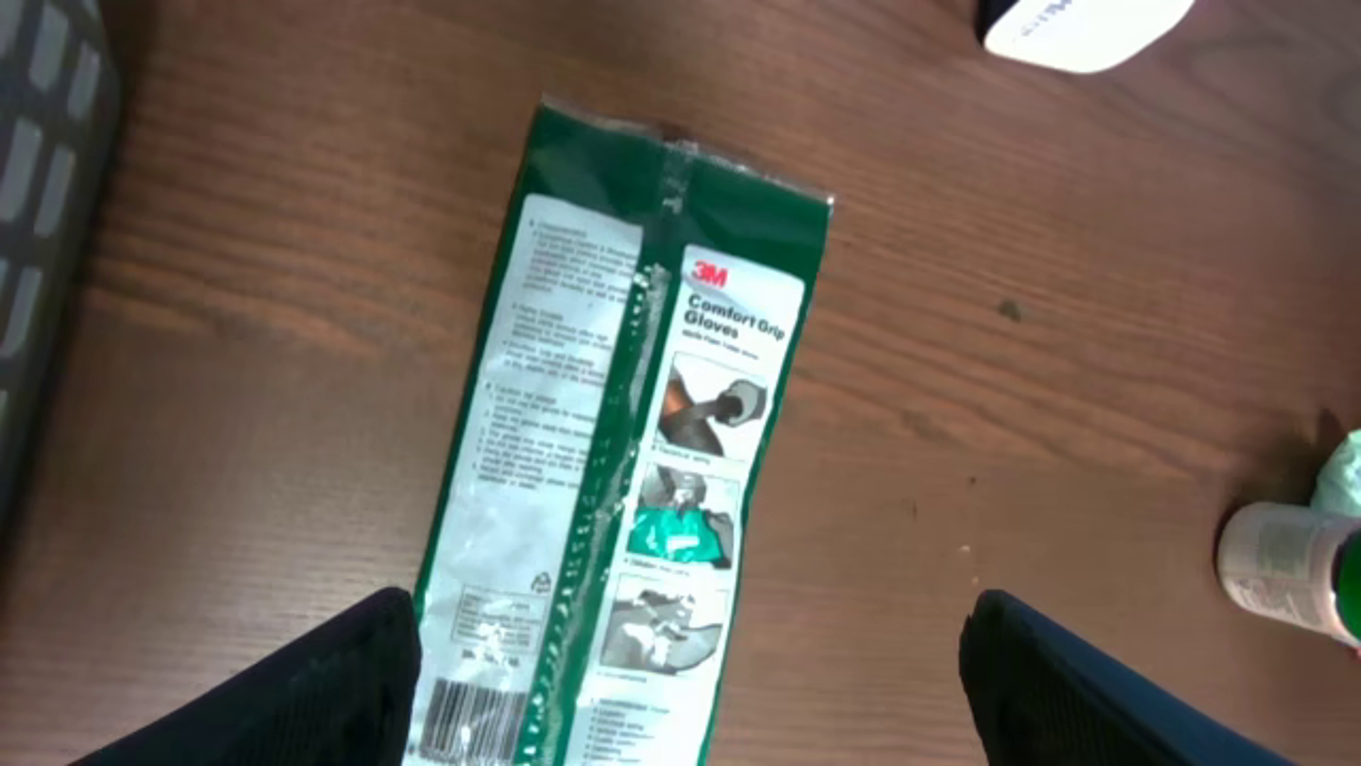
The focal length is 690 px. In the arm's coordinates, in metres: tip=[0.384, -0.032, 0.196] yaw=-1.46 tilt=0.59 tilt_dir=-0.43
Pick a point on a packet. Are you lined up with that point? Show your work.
Packet: at (660, 254)
Spot straight below the gripper: (526, 485)
Gap right in the image ≈ 0.053 m
Gap up in the image ≈ 0.097 m
Image right, in the arm's axes = (cos(yaw), sin(yaw)) = (cos(-1.46), sin(-1.46)) = (0.111, -0.994)
Image up, in the arm's axes = (-sin(yaw), cos(yaw)) = (0.994, 0.111)
Move = gap right × image right + gap up × image up = 0.053 × (0.111, -0.994) + 0.097 × (0.994, 0.111) = (0.102, -0.042) m
New position = tip + move = (0.384, -0.032) + (0.102, -0.042) = (0.486, -0.074) m
Distance to move = √(0.102² + (-0.042)²) = 0.110 m
Lined up (within 0.02 m)? 0.110 ≥ 0.02, so no
